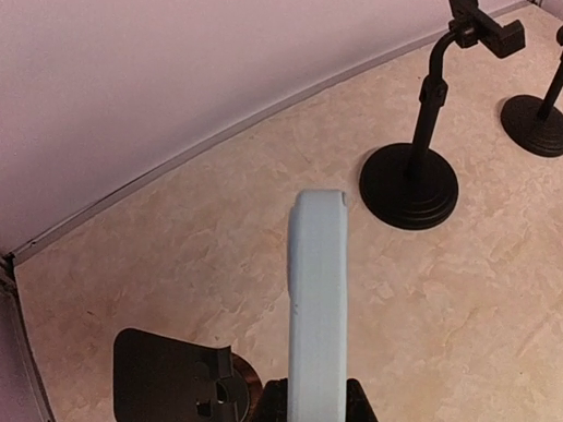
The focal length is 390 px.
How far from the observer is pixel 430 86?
292 millimetres

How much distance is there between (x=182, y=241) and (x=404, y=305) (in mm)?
237

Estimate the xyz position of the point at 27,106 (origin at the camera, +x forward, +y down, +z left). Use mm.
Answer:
(328, -105, 263)

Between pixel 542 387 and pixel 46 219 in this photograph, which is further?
pixel 46 219

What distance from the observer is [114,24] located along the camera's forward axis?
1.076ft

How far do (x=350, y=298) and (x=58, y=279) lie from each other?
1.073ft

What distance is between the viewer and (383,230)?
0.390 m

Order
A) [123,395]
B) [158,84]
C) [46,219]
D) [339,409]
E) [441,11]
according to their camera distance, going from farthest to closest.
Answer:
[441,11] > [46,219] > [158,84] > [123,395] > [339,409]

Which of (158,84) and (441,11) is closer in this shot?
(158,84)

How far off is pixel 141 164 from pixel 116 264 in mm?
142

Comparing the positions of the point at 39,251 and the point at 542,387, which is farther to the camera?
the point at 39,251

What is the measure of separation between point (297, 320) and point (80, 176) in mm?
440

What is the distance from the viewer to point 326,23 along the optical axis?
0.478m

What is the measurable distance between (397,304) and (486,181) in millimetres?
193

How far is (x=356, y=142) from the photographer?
0.460 meters

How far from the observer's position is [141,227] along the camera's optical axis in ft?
1.385

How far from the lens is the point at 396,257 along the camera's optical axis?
372mm

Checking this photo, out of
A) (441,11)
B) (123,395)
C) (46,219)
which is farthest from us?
(441,11)

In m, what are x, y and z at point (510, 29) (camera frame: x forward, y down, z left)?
(0.221, -0.130, -0.162)

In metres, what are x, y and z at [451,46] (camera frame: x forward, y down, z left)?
(0.564, -0.278, -0.282)

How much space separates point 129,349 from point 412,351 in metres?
0.240

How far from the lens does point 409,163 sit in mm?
382

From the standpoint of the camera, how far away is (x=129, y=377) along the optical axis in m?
0.204
